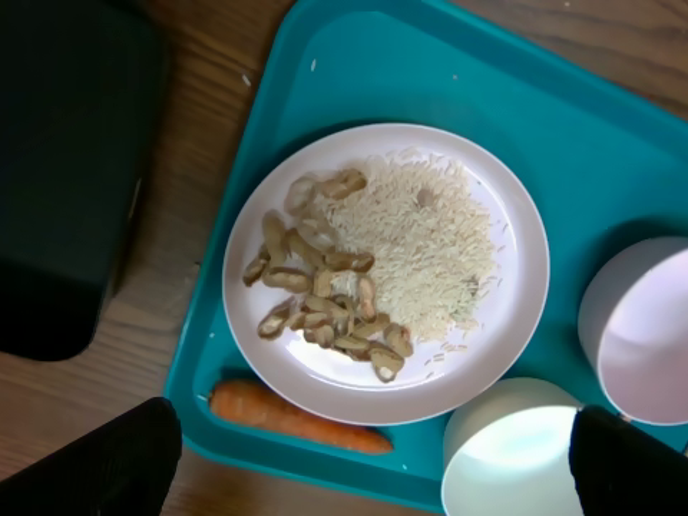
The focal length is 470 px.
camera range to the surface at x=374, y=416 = 29.7 cm
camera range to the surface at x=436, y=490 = 34.1 cm
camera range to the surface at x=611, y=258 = 28.4 cm
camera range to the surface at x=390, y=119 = 25.0 cm
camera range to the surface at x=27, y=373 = 30.1 cm
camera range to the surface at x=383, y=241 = 26.1 cm
